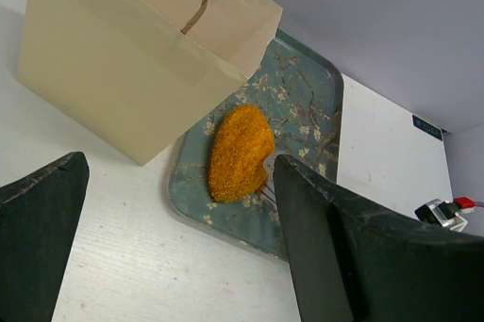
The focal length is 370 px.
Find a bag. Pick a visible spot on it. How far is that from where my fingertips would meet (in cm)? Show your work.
Where the fingertips would meet: at (178, 161), depth ≈ 14.9 cm
Bag: at (125, 51), depth ≈ 35.2 cm
Forward = object depth - fingertip depth = 35.2 - 14.9 = 20.3 cm
Right of the fingertips ≈ -5.8 cm
Down from the fingertips ≈ -8.2 cm
Total distance = √(forward² + right² + down²) = √(20.3² + (-5.8)² + (-8.2)²) = 22.6 cm
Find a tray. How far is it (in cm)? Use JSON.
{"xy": [312, 88], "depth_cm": 76.2}
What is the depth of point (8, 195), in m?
0.097
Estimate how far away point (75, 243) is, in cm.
46.0
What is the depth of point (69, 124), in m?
0.510
